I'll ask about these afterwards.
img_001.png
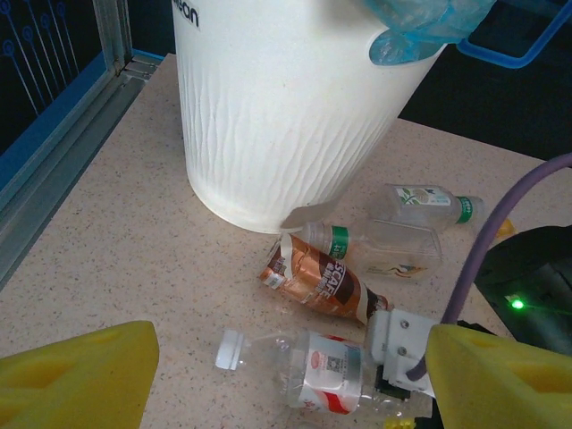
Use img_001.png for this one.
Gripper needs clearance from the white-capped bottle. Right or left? left
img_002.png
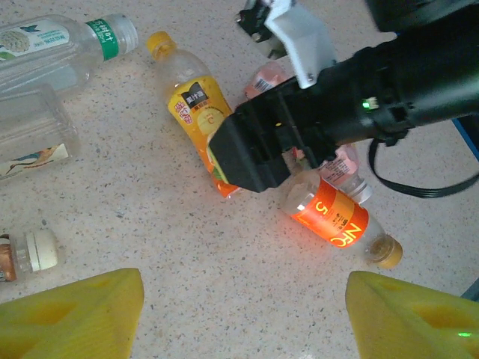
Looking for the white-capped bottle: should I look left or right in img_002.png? left
